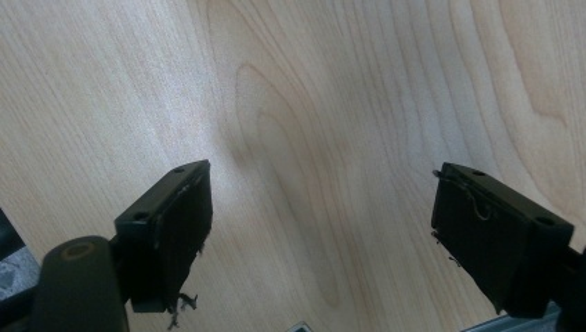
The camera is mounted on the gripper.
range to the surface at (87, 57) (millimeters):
124
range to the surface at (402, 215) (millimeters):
147
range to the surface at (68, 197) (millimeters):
135
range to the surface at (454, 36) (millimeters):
130
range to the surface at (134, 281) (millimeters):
66
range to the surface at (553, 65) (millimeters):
135
